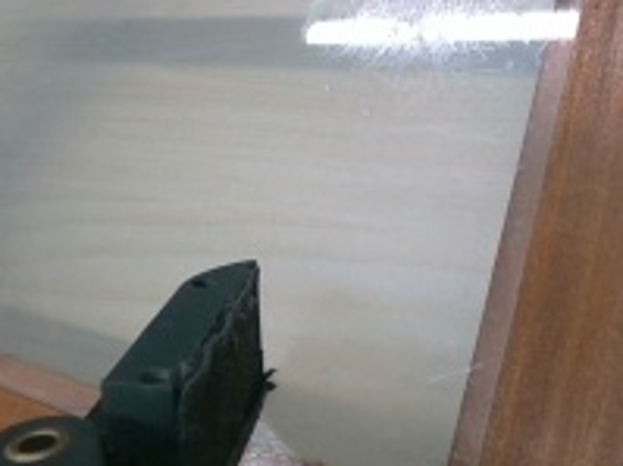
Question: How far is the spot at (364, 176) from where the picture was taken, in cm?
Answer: 19.3 centimetres.

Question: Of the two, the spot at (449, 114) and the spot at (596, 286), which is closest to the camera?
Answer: The spot at (596, 286).

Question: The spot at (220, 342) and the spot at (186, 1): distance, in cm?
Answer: 22.3 centimetres.

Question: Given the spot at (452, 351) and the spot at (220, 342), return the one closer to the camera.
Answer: The spot at (220, 342).

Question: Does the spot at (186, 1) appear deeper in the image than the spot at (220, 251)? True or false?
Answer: True.

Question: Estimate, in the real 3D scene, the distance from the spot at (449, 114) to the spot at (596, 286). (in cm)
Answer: 11.5 centimetres.

